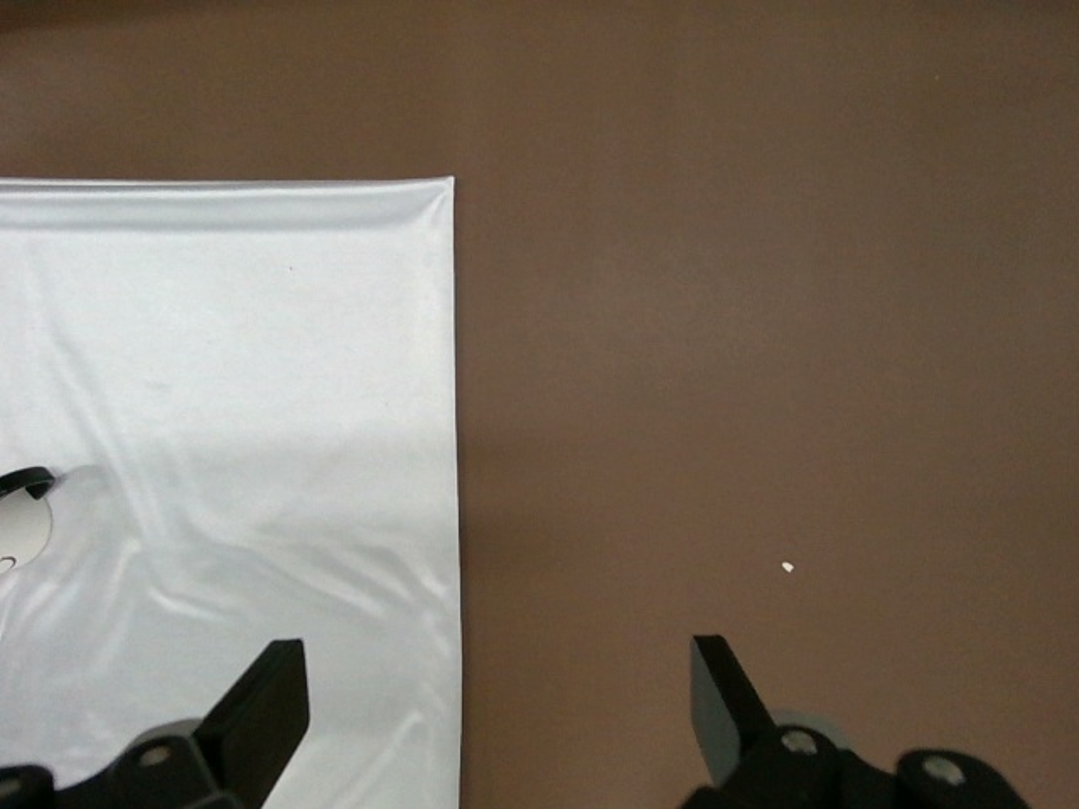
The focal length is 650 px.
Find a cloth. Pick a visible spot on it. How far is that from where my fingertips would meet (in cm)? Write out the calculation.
Where the fingertips would meet: at (500, 644), depth ≈ 16.4 cm
Cloth: at (226, 353), depth ≈ 59.4 cm
Forward = object depth − fingertip depth = 59.4 − 16.4 = 43.0 cm
Right of the fingertips ≈ -27.9 cm
Down from the fingertips ≈ -10.9 cm
Total distance = √(forward² + right² + down²) = √(43.0² + (-27.9)² + (-10.9)²) = 52.4 cm
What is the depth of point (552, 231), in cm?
58.6
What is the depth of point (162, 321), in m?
0.592
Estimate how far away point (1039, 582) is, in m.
0.597
